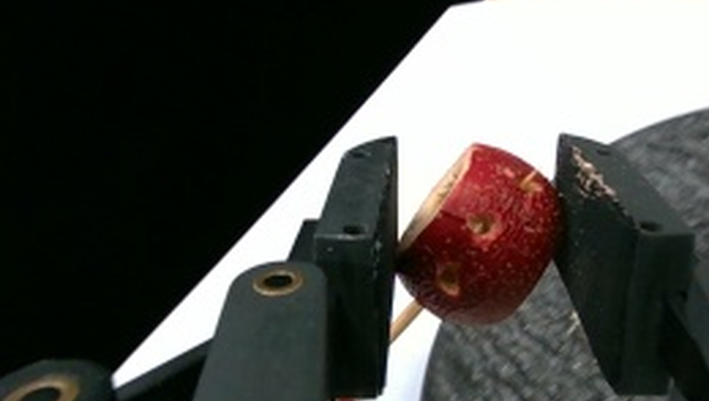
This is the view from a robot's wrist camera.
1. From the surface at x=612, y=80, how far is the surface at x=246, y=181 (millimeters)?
722 mm.
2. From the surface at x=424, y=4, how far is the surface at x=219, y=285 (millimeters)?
720 mm.
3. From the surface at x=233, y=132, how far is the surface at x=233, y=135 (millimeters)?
4 mm.
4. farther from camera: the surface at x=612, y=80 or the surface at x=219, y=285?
The surface at x=219, y=285.
